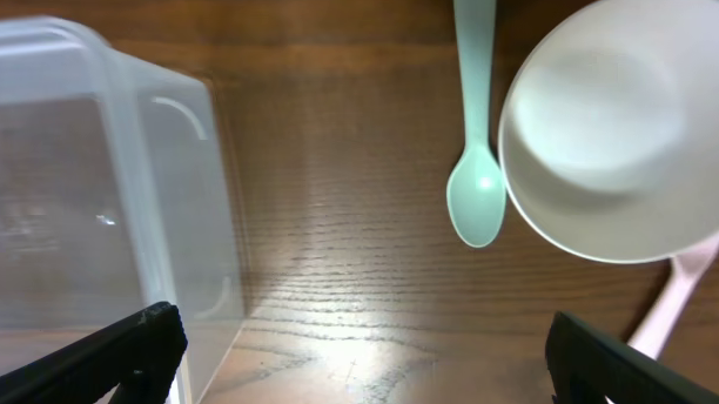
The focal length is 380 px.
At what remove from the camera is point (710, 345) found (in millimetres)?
230

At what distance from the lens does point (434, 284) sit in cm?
24.0

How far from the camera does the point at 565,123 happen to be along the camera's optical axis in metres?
0.211

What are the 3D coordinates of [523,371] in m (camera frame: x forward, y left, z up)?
(0.246, -0.106, -0.110)

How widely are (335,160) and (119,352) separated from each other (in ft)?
0.553

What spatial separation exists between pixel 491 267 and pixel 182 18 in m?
0.236

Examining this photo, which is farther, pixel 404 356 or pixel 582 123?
pixel 404 356

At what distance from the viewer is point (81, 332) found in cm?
27.1

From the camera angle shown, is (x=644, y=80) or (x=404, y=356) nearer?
(x=644, y=80)

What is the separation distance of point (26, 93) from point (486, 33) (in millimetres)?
282

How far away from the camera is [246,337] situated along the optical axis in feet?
0.855

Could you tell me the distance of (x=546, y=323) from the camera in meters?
0.237

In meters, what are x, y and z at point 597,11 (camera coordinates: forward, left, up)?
(0.186, -0.118, 0.094)

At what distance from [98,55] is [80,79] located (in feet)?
0.401

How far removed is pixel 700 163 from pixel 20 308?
1.458 feet

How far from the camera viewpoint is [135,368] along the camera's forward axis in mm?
78

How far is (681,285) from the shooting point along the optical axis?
0.221m

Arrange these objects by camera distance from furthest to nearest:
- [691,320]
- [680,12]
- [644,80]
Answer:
[691,320], [644,80], [680,12]

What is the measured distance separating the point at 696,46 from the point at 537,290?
0.502 feet

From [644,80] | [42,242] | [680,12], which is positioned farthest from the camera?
[42,242]

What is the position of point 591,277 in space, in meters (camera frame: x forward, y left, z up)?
(0.229, -0.140, -0.046)

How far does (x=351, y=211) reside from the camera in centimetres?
23.5

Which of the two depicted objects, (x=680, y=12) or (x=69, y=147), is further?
(x=69, y=147)
